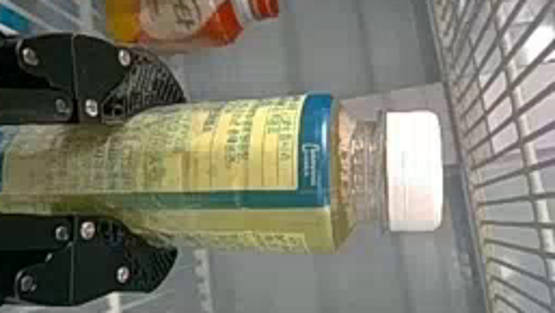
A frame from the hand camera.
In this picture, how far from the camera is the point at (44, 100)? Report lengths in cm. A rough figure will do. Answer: Approximately 13 cm
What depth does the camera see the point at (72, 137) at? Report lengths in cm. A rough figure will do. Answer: Approximately 17 cm
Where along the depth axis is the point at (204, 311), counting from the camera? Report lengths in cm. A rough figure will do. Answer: Approximately 48 cm
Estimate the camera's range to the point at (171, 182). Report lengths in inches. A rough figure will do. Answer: Approximately 6 in
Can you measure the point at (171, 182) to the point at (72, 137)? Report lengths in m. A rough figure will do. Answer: Approximately 0.04 m
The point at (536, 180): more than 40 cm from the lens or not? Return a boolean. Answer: False
